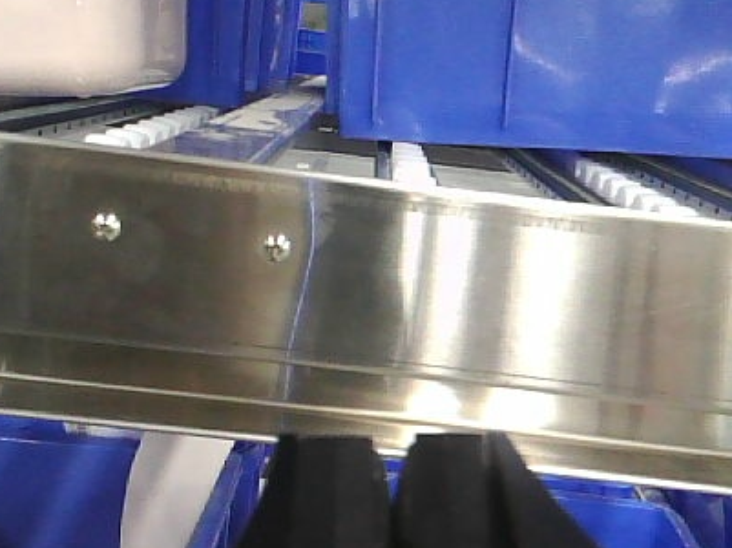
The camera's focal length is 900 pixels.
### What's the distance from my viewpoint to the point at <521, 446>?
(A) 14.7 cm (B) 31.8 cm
(B)

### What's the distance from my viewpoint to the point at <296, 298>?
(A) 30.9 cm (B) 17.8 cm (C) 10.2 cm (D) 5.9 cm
(A)

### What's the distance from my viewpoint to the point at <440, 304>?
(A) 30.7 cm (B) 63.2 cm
(A)

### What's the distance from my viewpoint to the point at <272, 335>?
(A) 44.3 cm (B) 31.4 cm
(B)

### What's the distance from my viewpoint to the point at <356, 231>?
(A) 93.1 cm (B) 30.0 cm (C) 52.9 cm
(B)

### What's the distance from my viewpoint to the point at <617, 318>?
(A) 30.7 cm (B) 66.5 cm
(A)

